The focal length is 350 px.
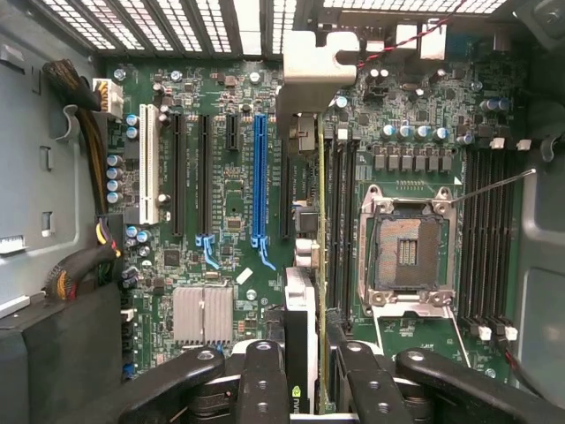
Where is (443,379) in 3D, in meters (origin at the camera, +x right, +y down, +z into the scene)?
(0.042, 0.042, 0.089)

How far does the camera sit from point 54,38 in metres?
0.208

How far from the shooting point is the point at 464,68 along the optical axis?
265 millimetres

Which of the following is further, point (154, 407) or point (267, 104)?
point (267, 104)

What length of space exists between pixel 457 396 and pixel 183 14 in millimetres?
216

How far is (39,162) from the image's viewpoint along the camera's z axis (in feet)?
0.647

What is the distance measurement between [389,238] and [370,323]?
2.74 inches

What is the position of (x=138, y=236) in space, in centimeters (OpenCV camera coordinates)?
(-10.6, 1.5, 25.7)

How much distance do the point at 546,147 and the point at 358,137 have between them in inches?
5.45

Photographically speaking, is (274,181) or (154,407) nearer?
(154,407)

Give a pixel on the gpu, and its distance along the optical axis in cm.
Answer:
(305, 133), 13.6 cm

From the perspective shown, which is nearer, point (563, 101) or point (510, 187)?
point (563, 101)

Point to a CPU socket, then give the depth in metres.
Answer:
(410, 247), 0.271 metres

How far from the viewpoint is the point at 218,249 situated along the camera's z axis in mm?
268

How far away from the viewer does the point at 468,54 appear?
0.263 m

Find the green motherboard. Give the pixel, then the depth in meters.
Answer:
(220, 222), 0.267 meters

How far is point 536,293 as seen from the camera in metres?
0.259

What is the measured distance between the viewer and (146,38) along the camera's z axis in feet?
0.742

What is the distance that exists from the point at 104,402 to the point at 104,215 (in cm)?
19.6

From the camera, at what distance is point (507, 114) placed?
0.268m

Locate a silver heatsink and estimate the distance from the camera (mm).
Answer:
[203,314], 266 mm
